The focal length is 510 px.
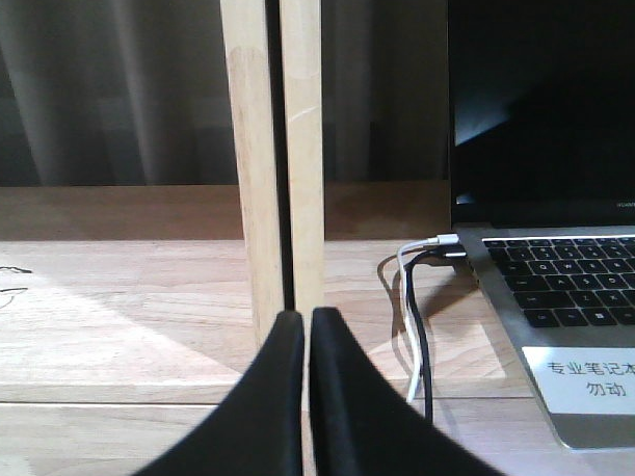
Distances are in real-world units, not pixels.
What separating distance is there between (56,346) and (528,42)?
448 mm

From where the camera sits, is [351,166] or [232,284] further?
[351,166]

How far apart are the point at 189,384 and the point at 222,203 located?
265mm

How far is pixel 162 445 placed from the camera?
35.9cm

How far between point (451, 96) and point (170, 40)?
1.137ft

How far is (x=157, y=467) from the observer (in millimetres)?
63

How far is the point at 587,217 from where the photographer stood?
0.470 m

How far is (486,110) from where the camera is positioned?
0.458 metres

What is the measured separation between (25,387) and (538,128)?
17.61 inches

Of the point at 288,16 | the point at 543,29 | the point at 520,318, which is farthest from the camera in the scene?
the point at 543,29

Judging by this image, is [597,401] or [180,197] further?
[180,197]

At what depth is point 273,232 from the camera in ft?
0.896

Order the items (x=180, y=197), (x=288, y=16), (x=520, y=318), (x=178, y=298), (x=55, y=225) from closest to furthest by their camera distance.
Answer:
(x=288, y=16), (x=520, y=318), (x=178, y=298), (x=55, y=225), (x=180, y=197)

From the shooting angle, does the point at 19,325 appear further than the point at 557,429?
Yes

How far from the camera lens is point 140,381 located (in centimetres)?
33.1

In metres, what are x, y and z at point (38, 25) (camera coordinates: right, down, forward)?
(-0.321, -0.245, 0.582)

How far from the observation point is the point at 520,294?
1.243 feet

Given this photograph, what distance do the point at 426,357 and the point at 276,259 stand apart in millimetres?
122

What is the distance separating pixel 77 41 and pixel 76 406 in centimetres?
44.9

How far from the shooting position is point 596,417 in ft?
0.949

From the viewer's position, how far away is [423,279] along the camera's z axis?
1.386ft

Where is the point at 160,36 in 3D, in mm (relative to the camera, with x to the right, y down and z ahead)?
(-186, -239, 600)

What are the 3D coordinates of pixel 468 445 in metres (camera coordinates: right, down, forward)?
(0.102, 0.141, 0.361)
